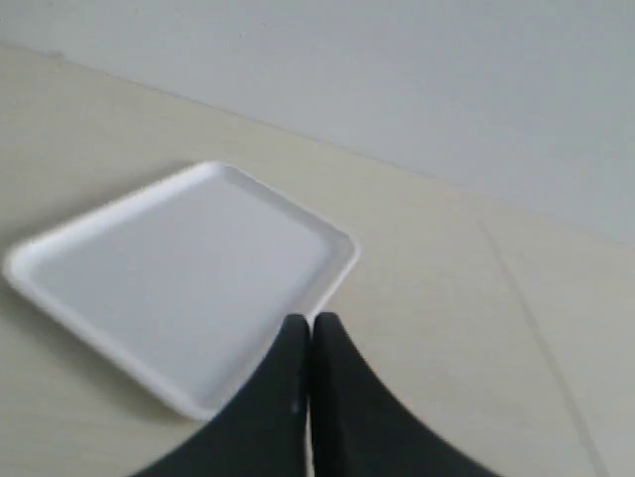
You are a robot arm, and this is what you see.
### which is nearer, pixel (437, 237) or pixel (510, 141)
Pixel (437, 237)

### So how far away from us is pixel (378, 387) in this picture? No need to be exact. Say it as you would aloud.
Eight centimetres

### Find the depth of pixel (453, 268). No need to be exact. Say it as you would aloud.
Fifty-five centimetres

